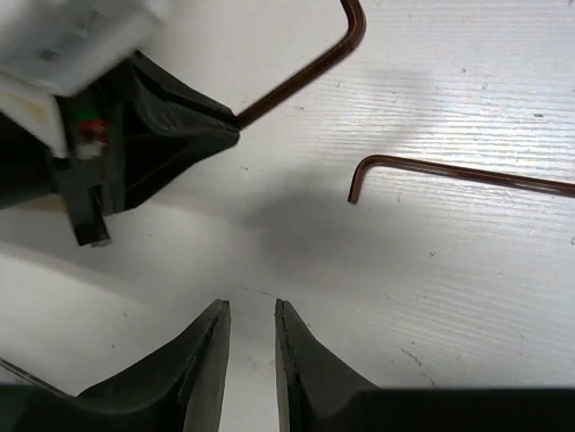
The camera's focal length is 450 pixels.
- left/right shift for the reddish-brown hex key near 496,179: Right 13.8 centimetres
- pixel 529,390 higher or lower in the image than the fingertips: Lower
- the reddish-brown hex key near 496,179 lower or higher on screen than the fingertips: Higher
